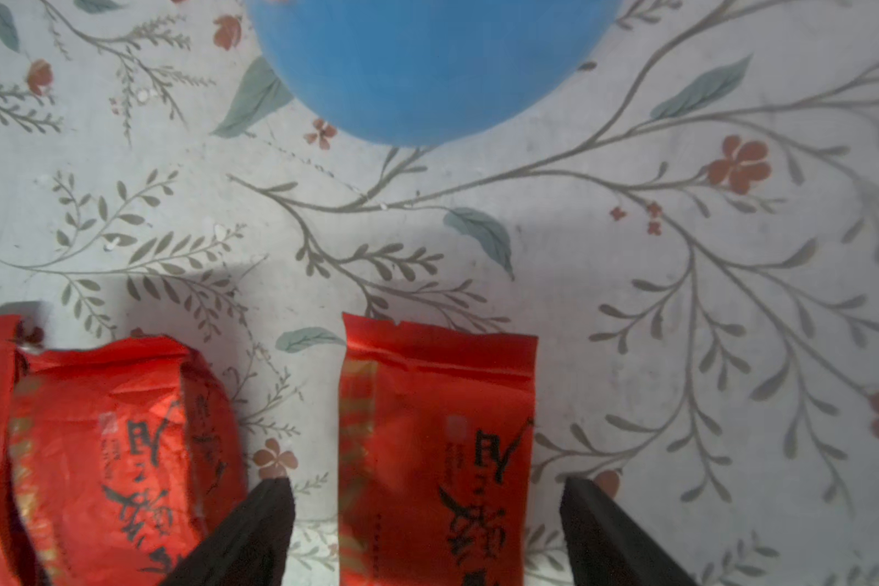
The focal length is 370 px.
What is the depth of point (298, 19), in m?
0.07
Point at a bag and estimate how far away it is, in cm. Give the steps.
Pixel: (436, 389)
Opposite edges: (340, 471), (528, 481)
Apparent size = sqrt((528 - 340)^2 + (481 - 471)^2) = 188 px
Actual size: about 5.1 cm
Distance = focal length * actual size / apparent size = 370 * 5.1 / 188 = 10.0 cm
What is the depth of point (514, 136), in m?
0.11
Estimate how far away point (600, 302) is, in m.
0.11
